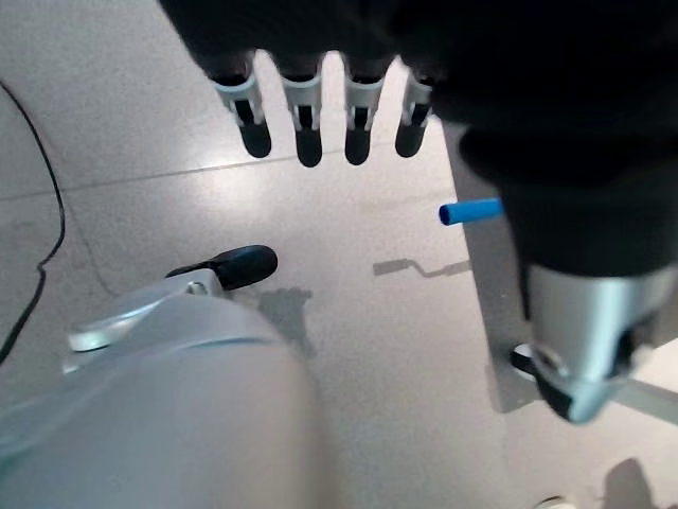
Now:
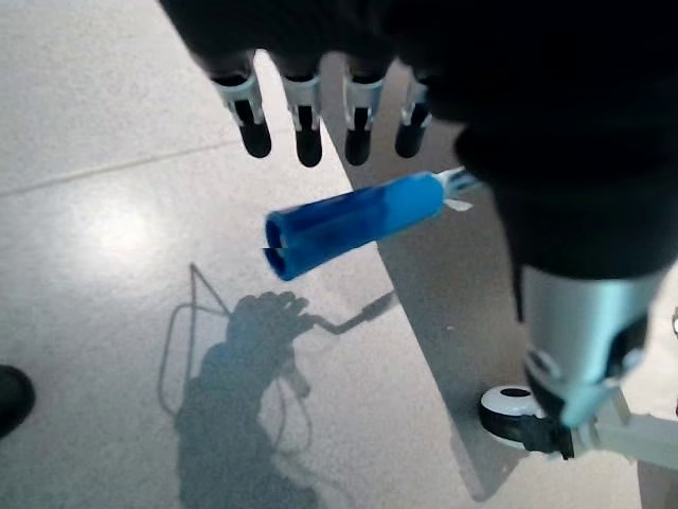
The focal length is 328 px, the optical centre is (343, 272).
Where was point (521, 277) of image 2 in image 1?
on the gripper
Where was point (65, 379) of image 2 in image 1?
[294, 269]
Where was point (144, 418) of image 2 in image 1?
[325, 300]
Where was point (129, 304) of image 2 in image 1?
[326, 237]
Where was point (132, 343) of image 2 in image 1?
[325, 258]
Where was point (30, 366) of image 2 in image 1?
[281, 259]
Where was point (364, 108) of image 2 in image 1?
on the gripper
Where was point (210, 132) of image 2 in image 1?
[382, 133]
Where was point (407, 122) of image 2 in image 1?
on the gripper
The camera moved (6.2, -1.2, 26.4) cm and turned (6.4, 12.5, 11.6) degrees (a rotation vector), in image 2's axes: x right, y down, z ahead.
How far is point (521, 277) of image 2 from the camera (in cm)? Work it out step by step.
Same point in image 1: it moves with the camera, so can't triangulate
Depth: about 9.8 cm
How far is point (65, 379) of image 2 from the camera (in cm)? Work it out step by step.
Same point in image 1: (294, 269)
Lens distortion: small
Without the rotation = (294, 269) rotated by (-6.4, -12.5, -11.6) degrees = (221, 325)
Disparity in x = 221 - 65 = 156 px
Pixels from centre = 221 - 343 = -122 px
Depth = (focal length * move right - pixels from centre * move ahead) / disparity = (328 * 6.2 - (-122) * 26.4) / 156 = (2033.6 - (-3220.8)) / 156 = 5254.4 / 156 = 33.7 cm
